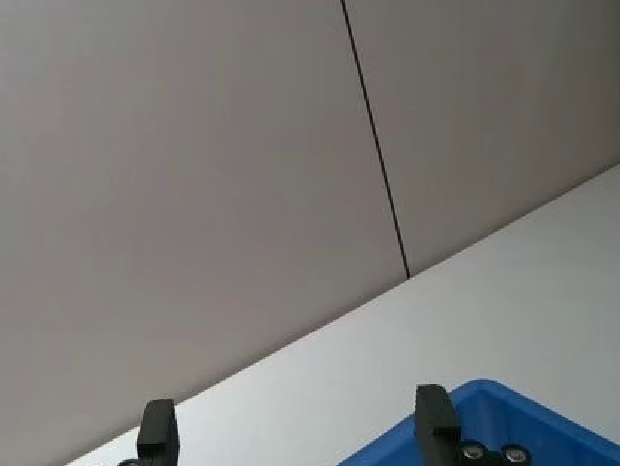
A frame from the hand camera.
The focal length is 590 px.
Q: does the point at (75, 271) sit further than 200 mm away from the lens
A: yes
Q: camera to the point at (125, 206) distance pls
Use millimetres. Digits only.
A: 489
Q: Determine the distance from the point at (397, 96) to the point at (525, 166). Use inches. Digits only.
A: 8.4
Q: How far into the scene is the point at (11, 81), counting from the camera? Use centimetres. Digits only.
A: 42.7
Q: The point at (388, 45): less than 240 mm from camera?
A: no
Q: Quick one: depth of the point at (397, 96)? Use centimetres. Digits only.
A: 61.5
